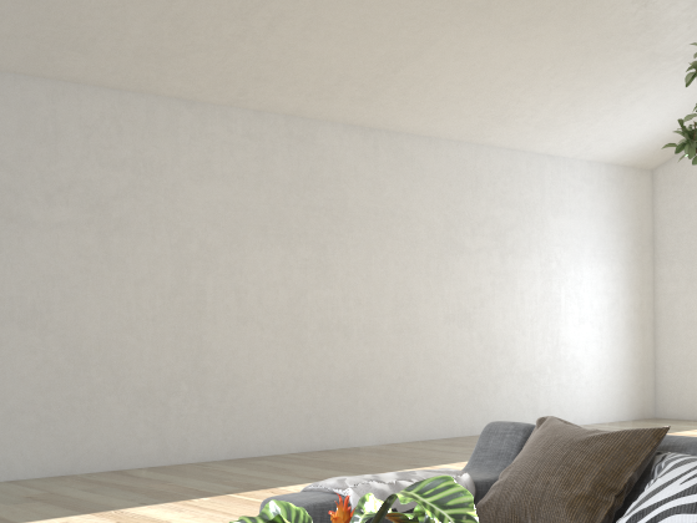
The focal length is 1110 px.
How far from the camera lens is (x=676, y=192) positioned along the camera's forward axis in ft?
38.8

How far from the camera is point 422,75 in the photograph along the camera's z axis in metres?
9.12

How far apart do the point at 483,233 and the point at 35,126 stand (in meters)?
4.25

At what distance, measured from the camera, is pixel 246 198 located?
9007mm

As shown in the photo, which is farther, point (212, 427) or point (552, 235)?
point (552, 235)

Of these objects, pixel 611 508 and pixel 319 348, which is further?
pixel 319 348

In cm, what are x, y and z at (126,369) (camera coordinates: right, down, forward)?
(-160, 79, 833)

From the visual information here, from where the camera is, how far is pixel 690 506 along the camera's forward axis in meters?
2.45

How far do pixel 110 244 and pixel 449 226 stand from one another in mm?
3276

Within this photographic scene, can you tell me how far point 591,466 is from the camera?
281 cm

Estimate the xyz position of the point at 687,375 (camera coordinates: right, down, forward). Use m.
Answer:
(3.66, 1.23, 11.59)

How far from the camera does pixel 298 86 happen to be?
8.90 meters

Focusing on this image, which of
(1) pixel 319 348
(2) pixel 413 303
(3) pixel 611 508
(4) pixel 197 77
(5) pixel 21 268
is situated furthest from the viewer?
(2) pixel 413 303

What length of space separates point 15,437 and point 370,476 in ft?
17.4

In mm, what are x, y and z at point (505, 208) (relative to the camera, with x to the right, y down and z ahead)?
(1525, -517, 10700)

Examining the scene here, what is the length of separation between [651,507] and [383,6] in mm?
6096

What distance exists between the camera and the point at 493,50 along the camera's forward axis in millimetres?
8983

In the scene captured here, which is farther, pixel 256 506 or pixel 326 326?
pixel 326 326

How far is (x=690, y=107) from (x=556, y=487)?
343 inches

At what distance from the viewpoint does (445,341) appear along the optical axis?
33.3ft

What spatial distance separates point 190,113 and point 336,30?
4.39 ft

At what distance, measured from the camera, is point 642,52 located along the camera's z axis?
31.3 feet

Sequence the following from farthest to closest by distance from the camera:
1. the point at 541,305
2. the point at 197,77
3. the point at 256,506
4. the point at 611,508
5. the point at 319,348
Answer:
the point at 541,305, the point at 319,348, the point at 197,77, the point at 256,506, the point at 611,508
